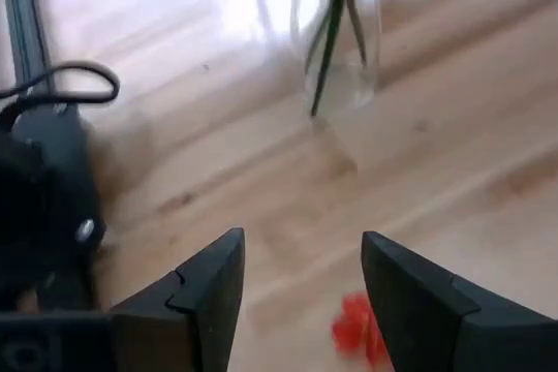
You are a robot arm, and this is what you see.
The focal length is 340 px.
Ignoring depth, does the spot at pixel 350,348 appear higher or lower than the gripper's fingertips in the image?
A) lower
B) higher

A

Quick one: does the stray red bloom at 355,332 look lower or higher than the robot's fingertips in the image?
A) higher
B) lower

B

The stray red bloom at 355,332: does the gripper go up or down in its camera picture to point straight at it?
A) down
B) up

A

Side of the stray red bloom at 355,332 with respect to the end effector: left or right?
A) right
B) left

A

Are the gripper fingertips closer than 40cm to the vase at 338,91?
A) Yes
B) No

A

